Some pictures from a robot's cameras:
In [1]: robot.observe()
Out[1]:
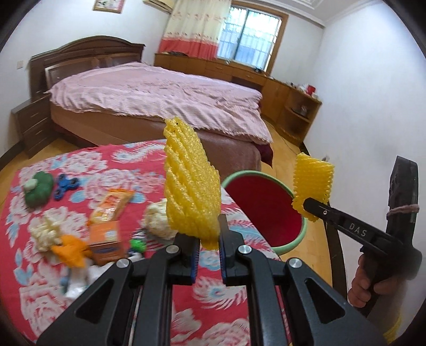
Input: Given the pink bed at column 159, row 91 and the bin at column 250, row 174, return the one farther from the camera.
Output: the pink bed
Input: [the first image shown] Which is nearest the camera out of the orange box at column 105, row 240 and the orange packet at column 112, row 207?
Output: the orange box
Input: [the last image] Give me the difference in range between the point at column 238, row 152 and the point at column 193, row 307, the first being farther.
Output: 24.3 in
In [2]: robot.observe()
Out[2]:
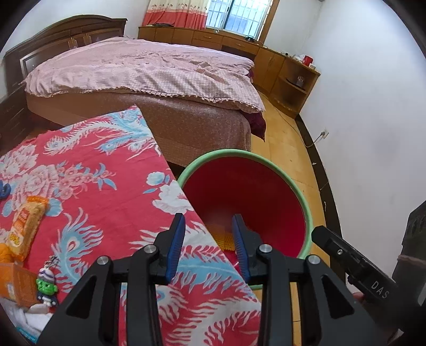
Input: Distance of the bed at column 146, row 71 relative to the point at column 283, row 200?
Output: 29.2 in
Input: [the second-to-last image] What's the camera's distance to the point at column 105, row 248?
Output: 6.0 in
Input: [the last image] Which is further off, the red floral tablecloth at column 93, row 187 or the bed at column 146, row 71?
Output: the bed
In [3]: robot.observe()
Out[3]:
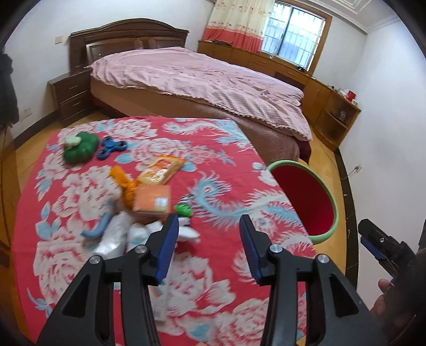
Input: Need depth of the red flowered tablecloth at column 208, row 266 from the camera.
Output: 7.6 in
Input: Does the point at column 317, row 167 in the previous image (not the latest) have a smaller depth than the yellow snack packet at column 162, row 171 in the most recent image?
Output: no
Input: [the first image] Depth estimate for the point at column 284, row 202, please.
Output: 17.8 in
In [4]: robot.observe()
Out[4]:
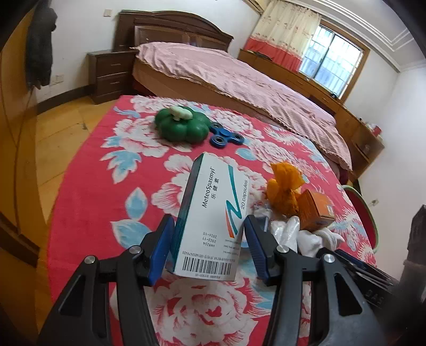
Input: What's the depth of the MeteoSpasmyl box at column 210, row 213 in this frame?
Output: 4.2 in
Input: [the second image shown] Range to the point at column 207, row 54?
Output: 49.9 in
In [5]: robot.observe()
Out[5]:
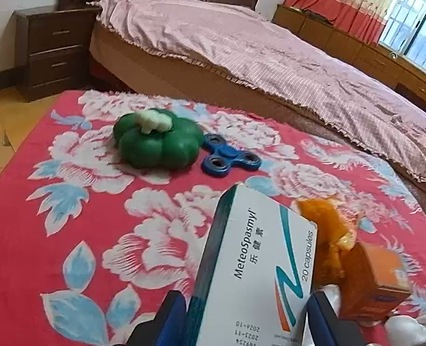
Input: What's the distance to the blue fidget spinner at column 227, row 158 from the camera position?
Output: 12.1 in
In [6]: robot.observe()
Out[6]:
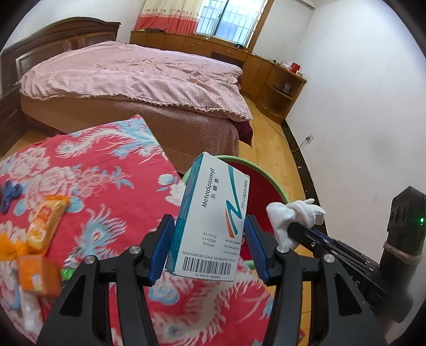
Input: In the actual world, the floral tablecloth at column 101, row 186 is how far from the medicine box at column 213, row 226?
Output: 8.0 in
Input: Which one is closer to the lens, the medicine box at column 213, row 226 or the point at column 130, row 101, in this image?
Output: the medicine box at column 213, row 226
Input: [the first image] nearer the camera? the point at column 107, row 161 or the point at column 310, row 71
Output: the point at column 107, row 161
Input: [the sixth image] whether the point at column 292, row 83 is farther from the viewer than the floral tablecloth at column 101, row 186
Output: yes
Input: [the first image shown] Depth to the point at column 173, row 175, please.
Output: 3.5 in
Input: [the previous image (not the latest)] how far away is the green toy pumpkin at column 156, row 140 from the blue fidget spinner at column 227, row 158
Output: 3.3 in
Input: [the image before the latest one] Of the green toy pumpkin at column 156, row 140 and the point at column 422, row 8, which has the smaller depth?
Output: the green toy pumpkin at column 156, row 140
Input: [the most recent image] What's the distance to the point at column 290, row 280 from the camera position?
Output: 2.1 in
